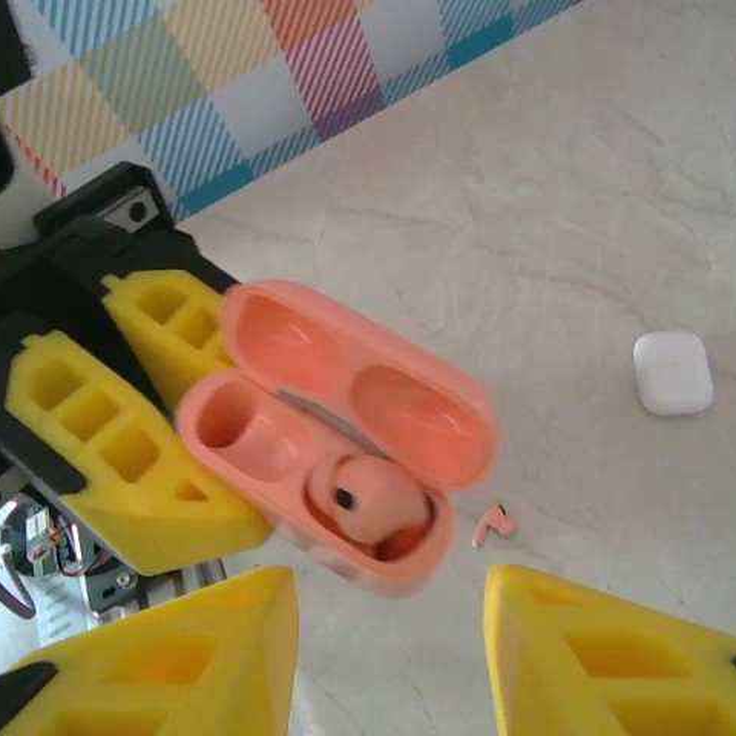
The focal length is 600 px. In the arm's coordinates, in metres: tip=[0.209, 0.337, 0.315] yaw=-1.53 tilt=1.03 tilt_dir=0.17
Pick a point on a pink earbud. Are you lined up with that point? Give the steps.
Pink earbud: at (367, 494)
Going straight down, the gripper lands at: (405, 611)
Gap right in the picture ~ -0.004 m
Gap up in the picture ~ 0.017 m
Picture right, in the arm's axes = (cos(yaw), sin(yaw)) = (cos(-1.53), sin(-1.53)) = (0.041, -0.999)
Picture up, in the arm's axes = (-sin(yaw), cos(yaw)) = (0.999, 0.041)
Move = gap right * picture right + gap up * picture up = -0.004 * (0.041, -0.999) + 0.017 * (0.999, 0.041) = (0.017, 0.005) m
Target = tip + move = (0.209, 0.337) + (0.017, 0.005) = (0.226, 0.342) m
Distance to move = sqrt(0.017**2 + 0.005**2) = 0.018 m
Lined up (within 0.02 m)? 0.018 < 0.02, so yes
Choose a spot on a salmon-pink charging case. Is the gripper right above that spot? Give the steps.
Salmon-pink charging case: at (327, 390)
Going straight down, the gripper lands at: (405, 611)
Gap right in the picture ~ -0.011 m
Gap up in the picture ~ 0.038 m
Picture right, in the arm's axes = (cos(yaw), sin(yaw)) = (cos(-1.53), sin(-1.53)) = (0.041, -0.999)
Picture up, in the arm's axes = (-sin(yaw), cos(yaw)) = (0.999, 0.041)
Move = gap right * picture right + gap up * picture up = -0.011 * (0.041, -0.999) + 0.038 * (0.999, 0.041) = (0.038, 0.013) m
Target = tip + move = (0.209, 0.337) + (0.038, 0.013) = (0.247, 0.350) m
Distance to move = sqrt(0.038**2 + 0.013**2) = 0.040 m
Lined up (within 0.02 m)? 0.040 >= 0.02, so no
